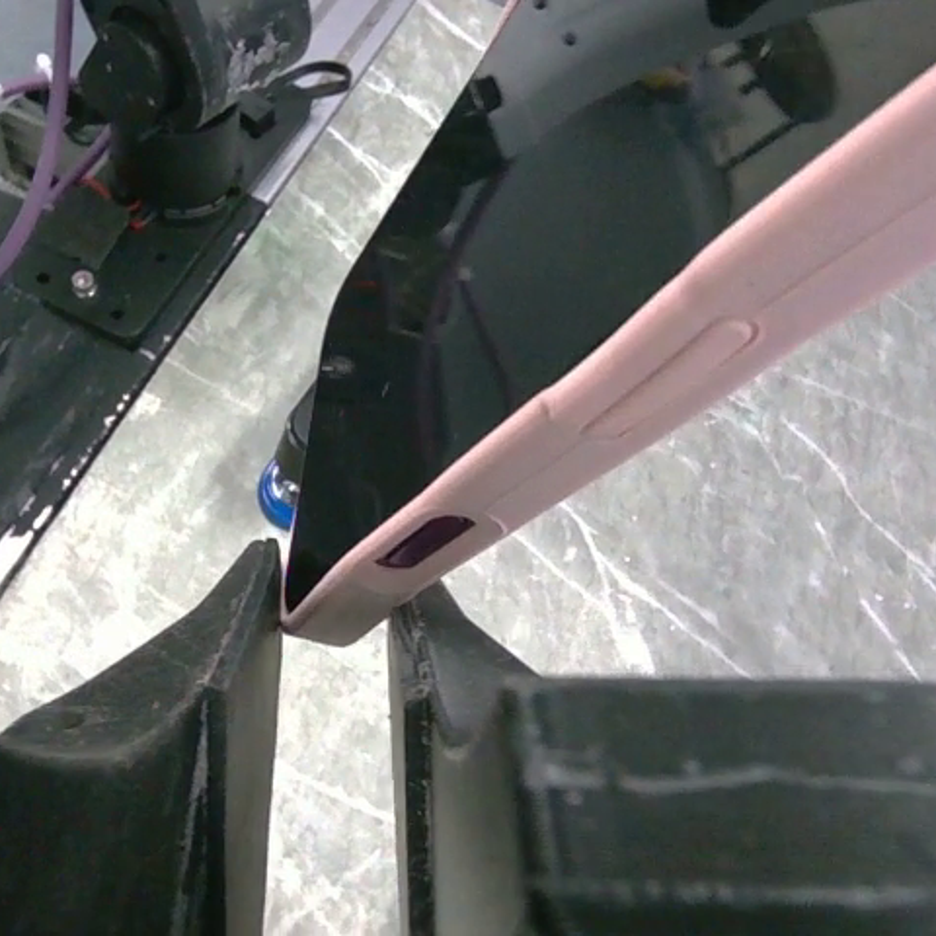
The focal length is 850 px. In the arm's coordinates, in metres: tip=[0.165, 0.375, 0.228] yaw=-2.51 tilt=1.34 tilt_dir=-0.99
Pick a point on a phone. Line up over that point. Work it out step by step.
Phone: pixel (708, 164)
Going straight down, the gripper lands at: (258, 748)
Error right in the picture: about 0.009 m
Error up in the picture: about -0.006 m (measured parallel to the ground, though from here the point appears above the landing spot)
Picture right, in the arm's axes = (cos(yaw), sin(yaw)) = (cos(-2.51), sin(-2.51)) = (-0.807, -0.590)
Picture up, in the arm's axes = (-sin(yaw), cos(yaw)) = (0.590, -0.807)
Move = error right * picture right + error up * picture up = 0.009 * (-0.807, -0.590) + (-0.006) * (0.590, -0.807) = (-0.011, 0.000) m
New position = tip + move = (0.165, 0.375) + (-0.011, 0.000) = (0.154, 0.375) m
Distance to move = sqrt((-0.011)^2 + 0.000^2) = 0.011 m
Lined up before moving (within 0.02 m)? 0.011 < 0.02, so yes
